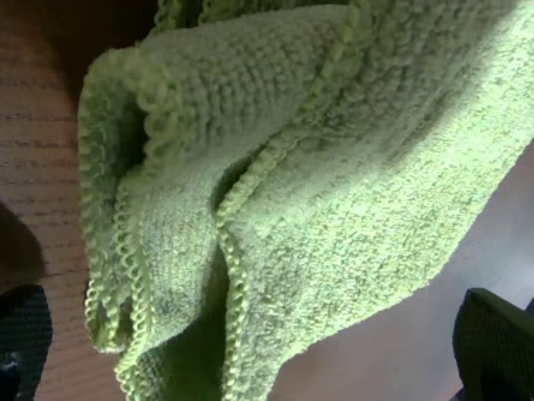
Prompt: How close are the fingertips to the green cloth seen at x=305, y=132, distance-wise? Report lengths in mm. Number only.
Response: 45

